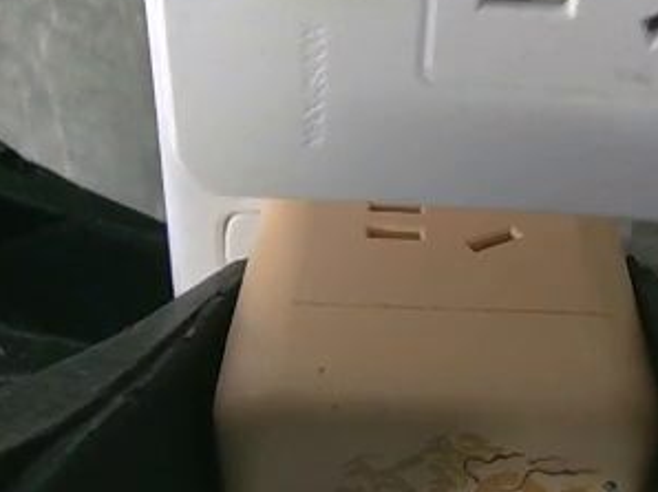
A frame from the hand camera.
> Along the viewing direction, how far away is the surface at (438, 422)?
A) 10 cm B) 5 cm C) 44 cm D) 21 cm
A)
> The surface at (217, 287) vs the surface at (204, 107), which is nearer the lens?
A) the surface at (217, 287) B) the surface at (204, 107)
B)
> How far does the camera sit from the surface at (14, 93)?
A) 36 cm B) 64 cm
A)
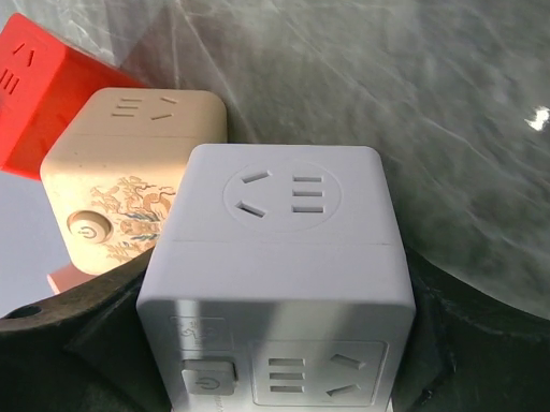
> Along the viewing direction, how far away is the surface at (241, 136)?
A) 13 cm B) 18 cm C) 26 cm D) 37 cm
B)
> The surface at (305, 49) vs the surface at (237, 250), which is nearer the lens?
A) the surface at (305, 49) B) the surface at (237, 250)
B)
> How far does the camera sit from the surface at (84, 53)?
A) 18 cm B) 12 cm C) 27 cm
A)
